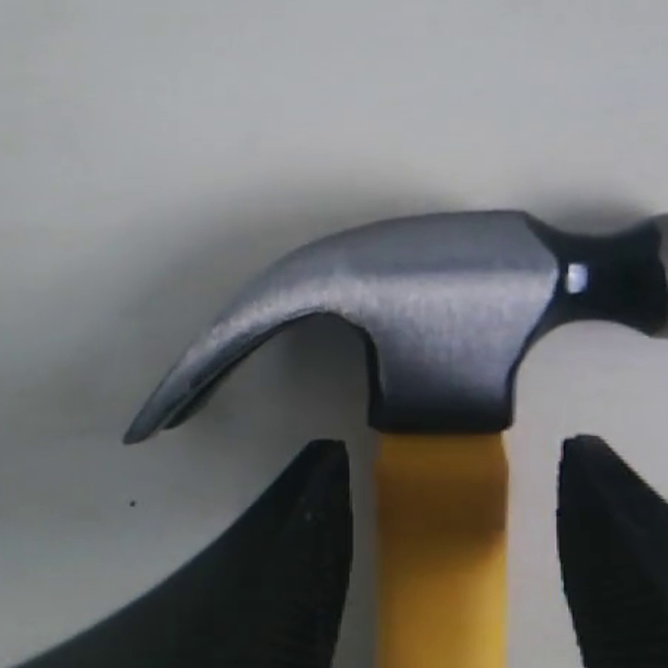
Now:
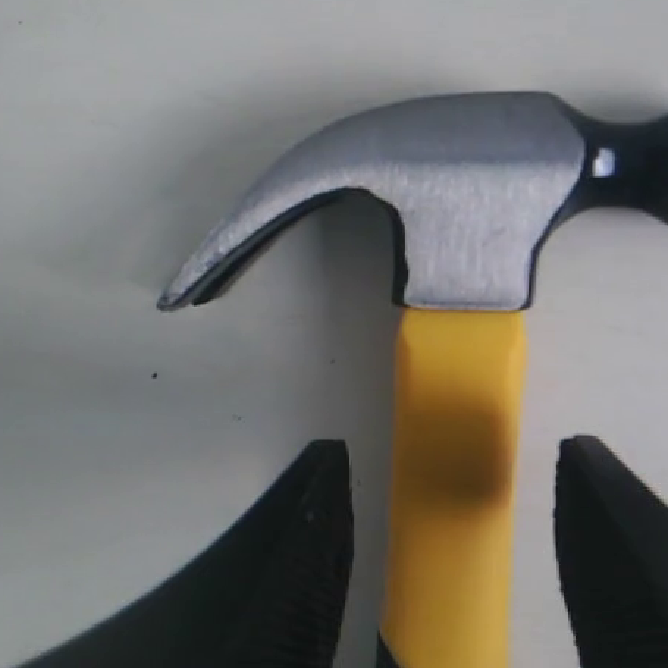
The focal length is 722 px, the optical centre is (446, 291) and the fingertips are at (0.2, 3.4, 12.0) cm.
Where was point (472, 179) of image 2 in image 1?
[443, 301]
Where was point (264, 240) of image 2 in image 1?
[233, 364]
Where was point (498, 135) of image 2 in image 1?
[469, 257]
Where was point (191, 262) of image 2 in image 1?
[157, 392]
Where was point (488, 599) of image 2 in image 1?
out of view
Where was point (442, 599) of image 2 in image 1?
out of view
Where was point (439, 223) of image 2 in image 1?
[412, 346]
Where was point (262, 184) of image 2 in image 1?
[229, 312]
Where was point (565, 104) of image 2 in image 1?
[538, 222]
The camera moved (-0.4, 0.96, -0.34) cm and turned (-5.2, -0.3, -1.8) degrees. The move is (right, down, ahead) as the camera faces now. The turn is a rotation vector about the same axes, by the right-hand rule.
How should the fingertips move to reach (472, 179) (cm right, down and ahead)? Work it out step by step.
In image 1: (443, 301)
Lens distortion: small
Corrected for the turn = (443, 301) rotated by (5.2, 0.3, 1.8) degrees = (447, 235)
Disparity in y = 235 - 179 = 56 px
Pixels from centre = 235 - 291 = -56 px
Depth = (focal length · move down - pixels from centre · move ahead) / disparity = (722 · 0.96 - (-56) · (-0.34)) / 56 = (693.12 - 19.04) / 56 = 674.08 / 56 = 12.0 cm
Right of the camera = (x - centre x) · depth / focal length = (472 - 446) · 12.0 / 722 = 0.4 cm
Down from the camera = (y - centre y) · depth / focal length = (179 - 291) · 12.0 / 722 = -1.9 cm
Offset = (right, down, depth) - fingertips = (0.4, -1.9, 12.0) - (0.2, 3.4, 12.0) = (0.2, -5.3, 0.0) cm
Between the fingers? no
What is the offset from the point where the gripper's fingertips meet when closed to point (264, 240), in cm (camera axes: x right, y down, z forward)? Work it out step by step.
In image 1: (233, 364)
Lens distortion: small
Corrected for the turn = (233, 364) rotated by (5.2, 0.3, 1.8) degrees = (237, 292)
Disparity in y = 292 - 240 = 52 px
Pixels from centre = 292 - 291 = 1 px
Depth = (focal length · move down - pixels from centre · move ahead) / disparity = (722 · 0.96 - 1 · (-0.34)) / 52 = (693.12 - (-0.34)) / 52 = 693.46 / 52 = 13.3 cm
Right of the camera = (x - centre x) · depth / focal length = (264 - 446) · 13.3 / 722 = -3.4 cm
Down from the camera = (y - centre y) · depth / focal length = (240 - 291) · 13.3 / 722 = -0.9 cm
Offset = (right, down, depth) - fingertips = (-3.4, -0.9, 13.3) - (0.2, 3.4, 12.0) = (-3.6, -4.3, 1.3) cm
Between the fingers? no
